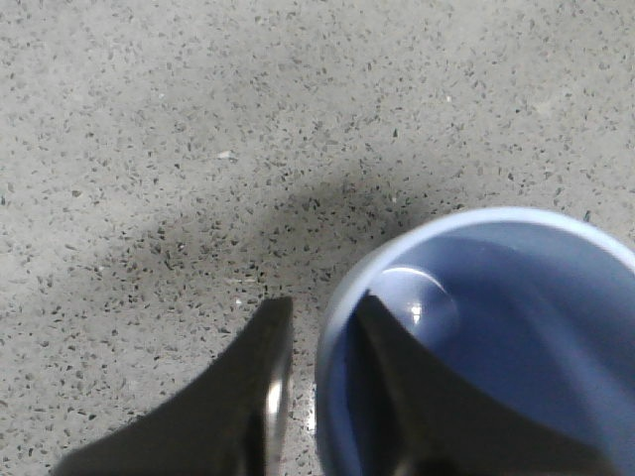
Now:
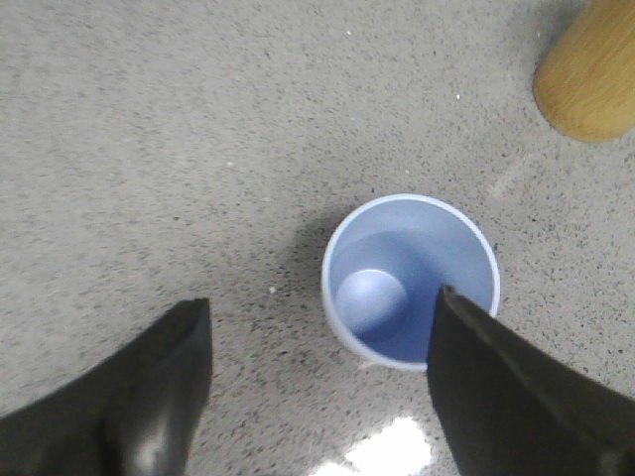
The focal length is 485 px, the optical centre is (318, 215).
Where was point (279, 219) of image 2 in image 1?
[246, 188]
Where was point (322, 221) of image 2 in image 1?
[317, 188]
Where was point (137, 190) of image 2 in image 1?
[7, 149]
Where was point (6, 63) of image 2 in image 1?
out of view
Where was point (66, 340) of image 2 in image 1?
out of view
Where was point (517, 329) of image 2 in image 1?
hidden
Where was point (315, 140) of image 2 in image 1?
[299, 51]
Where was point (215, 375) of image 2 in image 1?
hidden
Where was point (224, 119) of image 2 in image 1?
[146, 18]
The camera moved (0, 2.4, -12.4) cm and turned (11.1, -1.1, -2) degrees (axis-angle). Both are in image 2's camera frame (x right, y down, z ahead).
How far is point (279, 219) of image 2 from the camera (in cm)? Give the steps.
In image 1: (246, 188)
Lens distortion: small
With the camera's turn undone = (246, 188) rotated by (-11.1, 1.1, 2) degrees = (254, 280)
Parallax in y = 280 - 219 = 61 px
Pixels from centre = 280 - 215 = 65 px
Depth = (focal length * move down - pixels from centre * move ahead) / parallax = (485 * 2.4 - 65 * (-12.4)) / 61 = (1164 - (-806)) / 61 = 1970 / 61 = 32.3 cm
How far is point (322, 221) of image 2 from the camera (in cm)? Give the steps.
In image 1: (317, 188)
Lens distortion: small
With the camera's turn undone = (317, 188) rotated by (-11.1, 1.1, 2) degrees = (326, 283)
Parallax in y = 283 - 221 = 62 px
Pixels from centre = 283 - 215 = 68 px
Depth = (focal length * move down - pixels from centre * move ahead) / parallax = (485 * 2.4 - 68 * (-12.4)) / 62 = (1164 - (-843.2)) / 62 = 2007.2 / 62 = 32.4 cm
